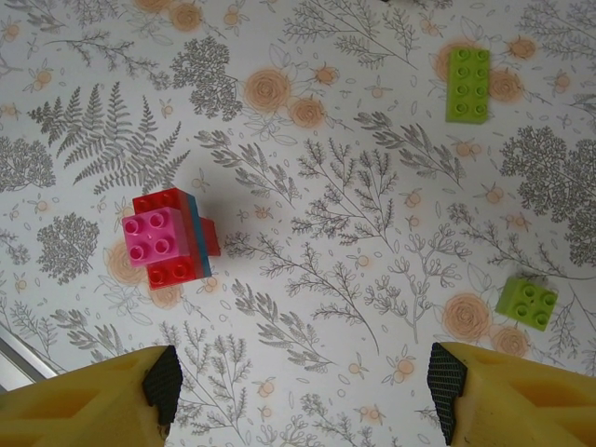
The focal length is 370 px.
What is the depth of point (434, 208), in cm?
31.1
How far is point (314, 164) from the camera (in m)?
0.32
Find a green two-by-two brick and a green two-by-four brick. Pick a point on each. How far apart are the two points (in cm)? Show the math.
Green two-by-two brick: pixel (527, 303), depth: about 28.2 cm
Green two-by-four brick: pixel (467, 84), depth: about 30.9 cm
Gap across the image: about 18.5 cm
Depth gap = 30.9 - 28.2 = 2.7 cm
Straight-line distance = sqrt(gap across the image^2 + depth gap^2) = sqrt(18.5^2 + 2.7^2) = 18.7 cm
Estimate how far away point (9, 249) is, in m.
0.33
